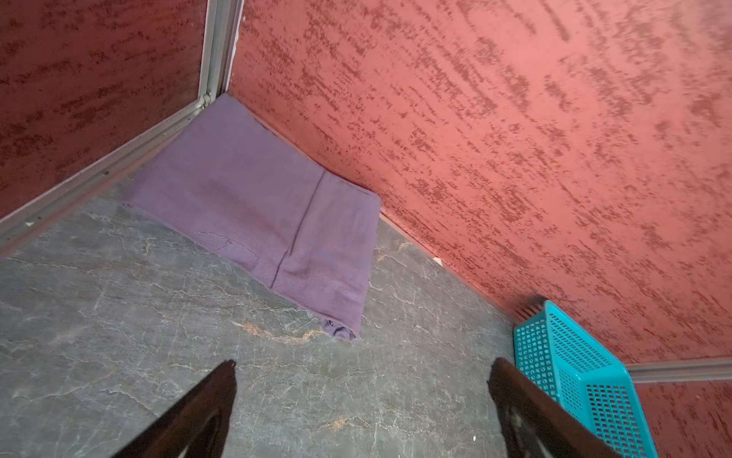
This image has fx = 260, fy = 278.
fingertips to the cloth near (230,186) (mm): 355
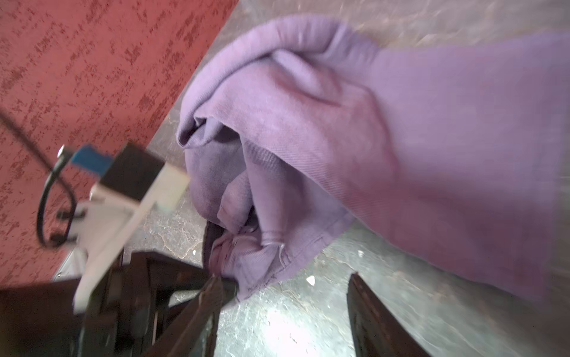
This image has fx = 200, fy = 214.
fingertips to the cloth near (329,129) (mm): 131
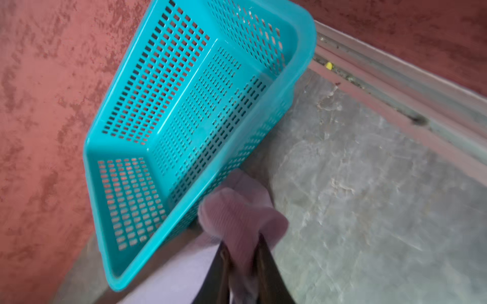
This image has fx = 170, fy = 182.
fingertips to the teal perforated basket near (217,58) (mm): 300
